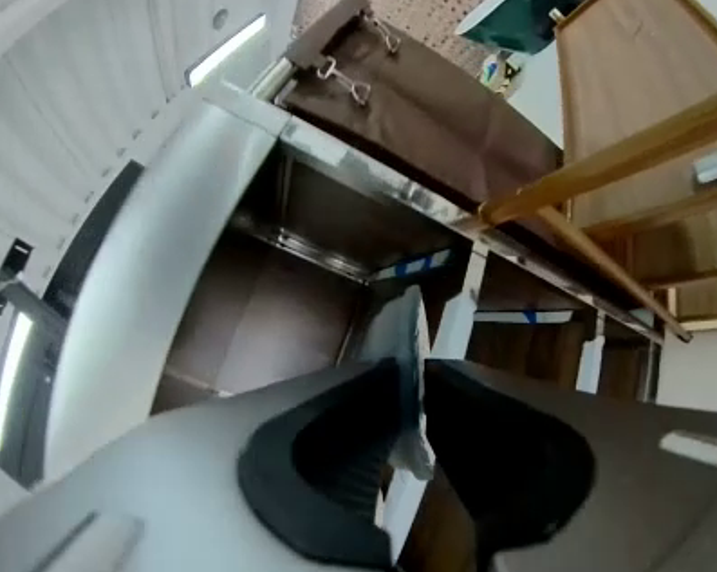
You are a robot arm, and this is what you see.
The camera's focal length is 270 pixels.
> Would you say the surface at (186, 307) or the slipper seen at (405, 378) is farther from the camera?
The surface at (186, 307).
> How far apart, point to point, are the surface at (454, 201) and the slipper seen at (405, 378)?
~266 millimeters.
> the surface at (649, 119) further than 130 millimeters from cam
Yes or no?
Yes.
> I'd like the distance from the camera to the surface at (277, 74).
~217 millimeters.
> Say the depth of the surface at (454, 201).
~309 millimeters.
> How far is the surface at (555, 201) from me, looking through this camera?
~201 millimeters.
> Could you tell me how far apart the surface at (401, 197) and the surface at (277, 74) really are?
~175 millimeters.
